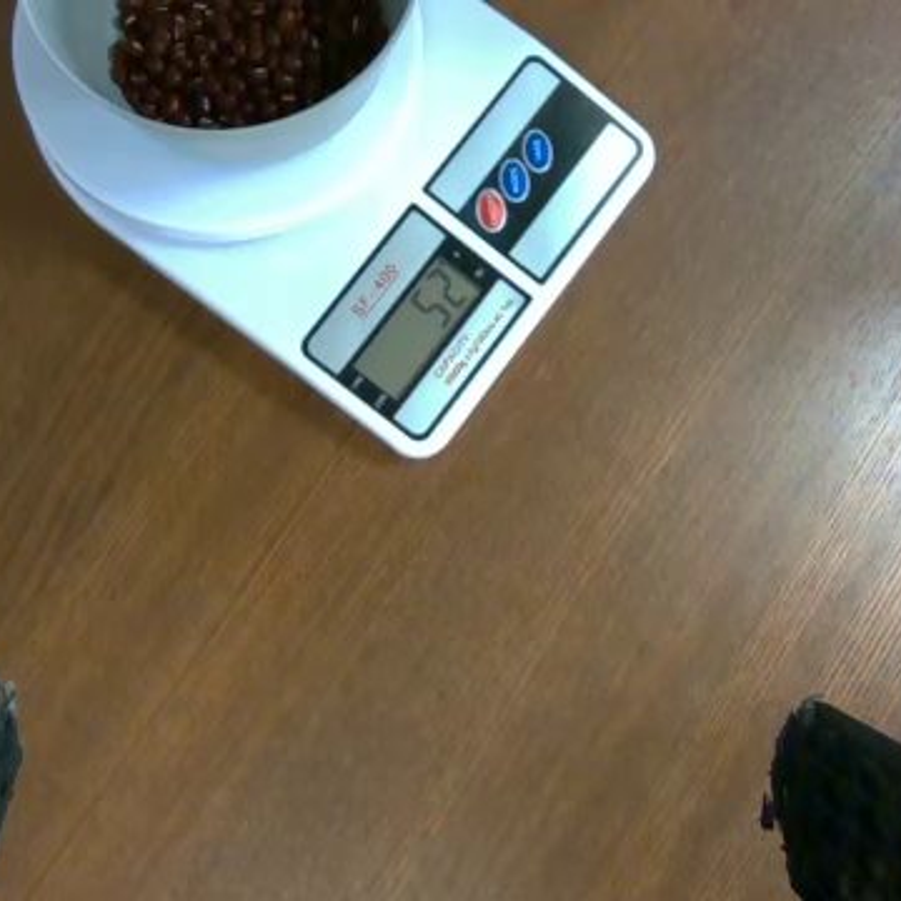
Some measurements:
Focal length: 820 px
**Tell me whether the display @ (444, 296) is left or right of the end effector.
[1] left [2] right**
[2] right

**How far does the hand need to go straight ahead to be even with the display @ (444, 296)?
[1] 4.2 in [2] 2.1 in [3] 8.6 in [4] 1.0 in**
[3] 8.6 in

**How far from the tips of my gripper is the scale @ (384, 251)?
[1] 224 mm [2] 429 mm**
[1] 224 mm

